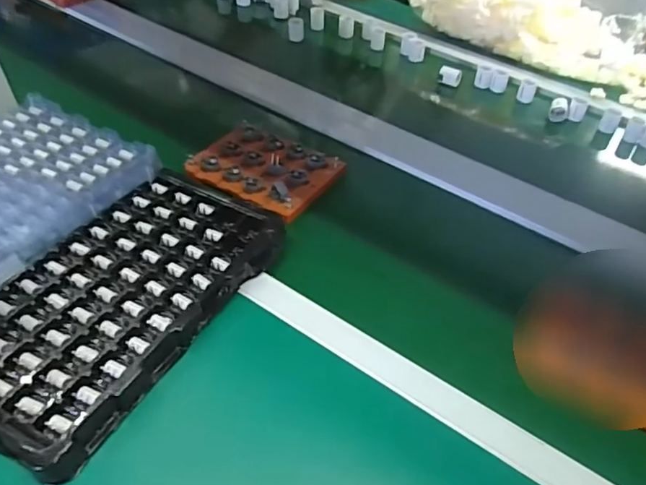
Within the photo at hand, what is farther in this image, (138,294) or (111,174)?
(111,174)

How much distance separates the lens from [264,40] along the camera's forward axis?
175.6cm

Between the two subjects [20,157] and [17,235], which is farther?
[20,157]

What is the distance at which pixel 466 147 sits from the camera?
1761mm

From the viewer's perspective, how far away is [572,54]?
103.1 cm

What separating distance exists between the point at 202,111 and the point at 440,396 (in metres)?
1.348

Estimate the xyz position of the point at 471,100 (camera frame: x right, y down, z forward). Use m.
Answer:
(0.288, -0.272, 1.001)

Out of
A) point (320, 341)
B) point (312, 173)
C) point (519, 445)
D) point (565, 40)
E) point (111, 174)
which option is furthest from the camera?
point (565, 40)

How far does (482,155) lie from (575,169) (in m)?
0.313

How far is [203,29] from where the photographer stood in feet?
5.756

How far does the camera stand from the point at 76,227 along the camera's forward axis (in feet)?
2.117

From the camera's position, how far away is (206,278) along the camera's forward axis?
59.0 centimetres

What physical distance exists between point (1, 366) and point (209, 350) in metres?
0.190

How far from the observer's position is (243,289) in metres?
0.598

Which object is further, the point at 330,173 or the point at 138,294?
the point at 330,173

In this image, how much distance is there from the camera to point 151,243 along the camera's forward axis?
62.7cm

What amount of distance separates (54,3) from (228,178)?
660mm

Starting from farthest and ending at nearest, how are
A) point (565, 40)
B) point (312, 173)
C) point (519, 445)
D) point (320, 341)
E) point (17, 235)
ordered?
point (565, 40) → point (312, 173) → point (17, 235) → point (320, 341) → point (519, 445)

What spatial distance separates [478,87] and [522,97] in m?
0.087

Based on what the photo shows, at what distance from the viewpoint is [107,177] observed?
26.59 inches

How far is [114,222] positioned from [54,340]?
16.9 cm

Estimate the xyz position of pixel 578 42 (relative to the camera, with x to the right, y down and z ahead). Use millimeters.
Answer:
(525, -408, 1053)

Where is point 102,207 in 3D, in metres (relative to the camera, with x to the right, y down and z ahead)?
(-0.267, -0.041, 0.667)
